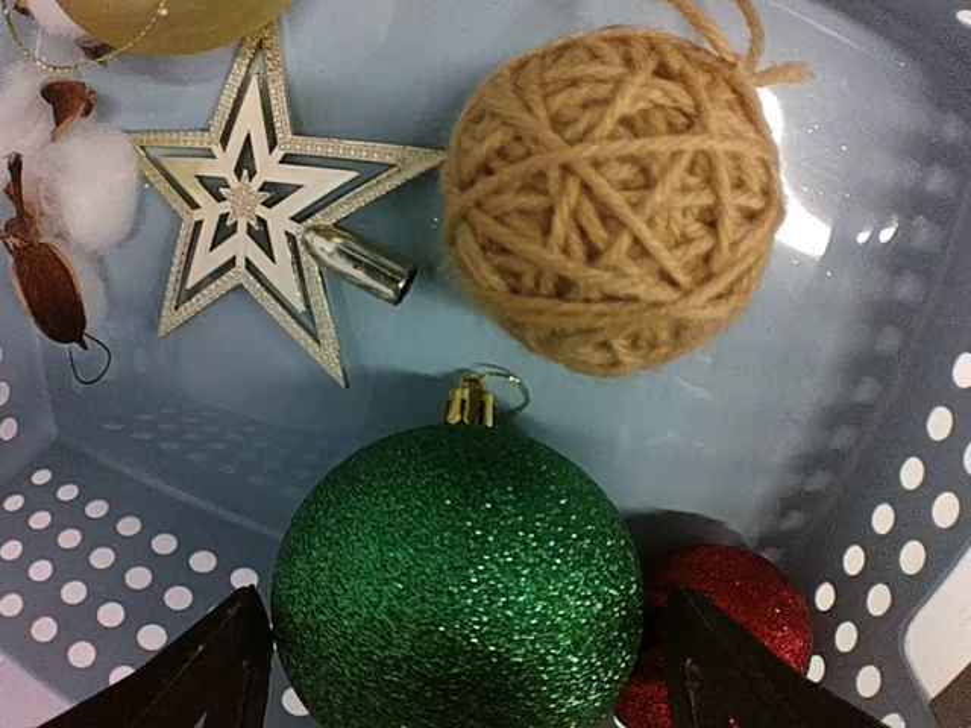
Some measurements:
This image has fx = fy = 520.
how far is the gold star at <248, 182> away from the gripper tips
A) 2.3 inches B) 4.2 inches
B

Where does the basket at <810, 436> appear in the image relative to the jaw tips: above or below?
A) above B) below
A

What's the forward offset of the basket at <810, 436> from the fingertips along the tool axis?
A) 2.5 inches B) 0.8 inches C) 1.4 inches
C

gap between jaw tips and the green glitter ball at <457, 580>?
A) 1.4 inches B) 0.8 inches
B

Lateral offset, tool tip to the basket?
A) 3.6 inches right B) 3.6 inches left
A

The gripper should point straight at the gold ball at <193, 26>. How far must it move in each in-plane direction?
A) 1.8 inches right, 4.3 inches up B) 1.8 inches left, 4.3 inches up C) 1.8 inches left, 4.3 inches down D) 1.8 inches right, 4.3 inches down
B

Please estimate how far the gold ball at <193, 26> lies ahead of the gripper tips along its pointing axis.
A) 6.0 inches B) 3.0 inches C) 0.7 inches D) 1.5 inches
C

